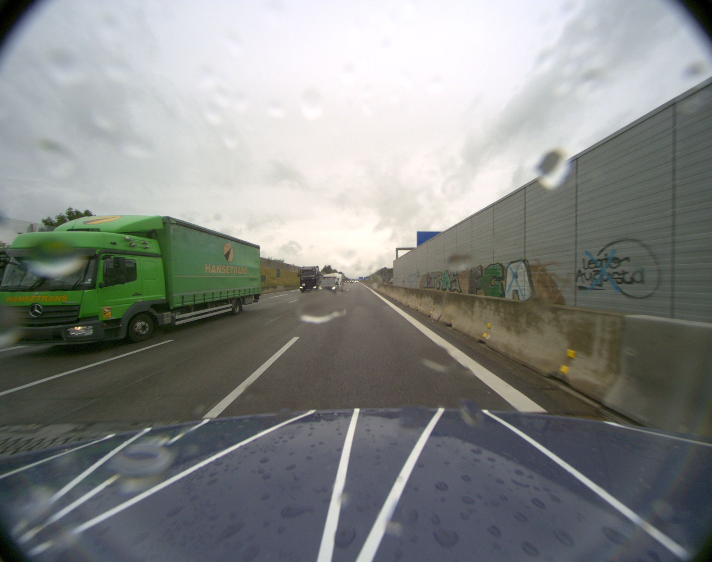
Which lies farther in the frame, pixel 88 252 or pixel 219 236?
pixel 219 236

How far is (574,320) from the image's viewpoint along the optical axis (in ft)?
21.7

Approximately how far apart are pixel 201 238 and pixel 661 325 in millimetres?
12735

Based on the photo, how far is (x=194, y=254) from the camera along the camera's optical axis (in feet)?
29.5

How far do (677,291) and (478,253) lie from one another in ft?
24.9

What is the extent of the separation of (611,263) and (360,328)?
664cm

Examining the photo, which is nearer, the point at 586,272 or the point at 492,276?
the point at 586,272

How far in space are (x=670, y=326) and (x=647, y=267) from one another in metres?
1.16

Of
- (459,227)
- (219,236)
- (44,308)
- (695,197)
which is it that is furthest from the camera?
(459,227)

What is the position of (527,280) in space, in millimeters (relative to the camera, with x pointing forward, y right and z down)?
(8424, 5737, -103)

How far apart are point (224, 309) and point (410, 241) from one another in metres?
38.9

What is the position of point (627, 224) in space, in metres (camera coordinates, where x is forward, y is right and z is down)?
(5.31, 5.73, -1.26)

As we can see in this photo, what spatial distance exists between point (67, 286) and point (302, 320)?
6734 millimetres

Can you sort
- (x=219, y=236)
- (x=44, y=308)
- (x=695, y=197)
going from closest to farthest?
(x=695, y=197), (x=44, y=308), (x=219, y=236)

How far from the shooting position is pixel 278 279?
5225 centimetres

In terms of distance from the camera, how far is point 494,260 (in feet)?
34.2

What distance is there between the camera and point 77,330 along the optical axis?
571cm

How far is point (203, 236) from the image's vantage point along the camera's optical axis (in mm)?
9628

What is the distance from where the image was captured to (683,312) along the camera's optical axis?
14.4ft

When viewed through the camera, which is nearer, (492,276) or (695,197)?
(695,197)

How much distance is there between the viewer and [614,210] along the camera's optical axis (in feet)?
18.2

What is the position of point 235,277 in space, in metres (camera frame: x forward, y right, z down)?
(11.94, -5.83, -0.28)

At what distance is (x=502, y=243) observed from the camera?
32.5 feet
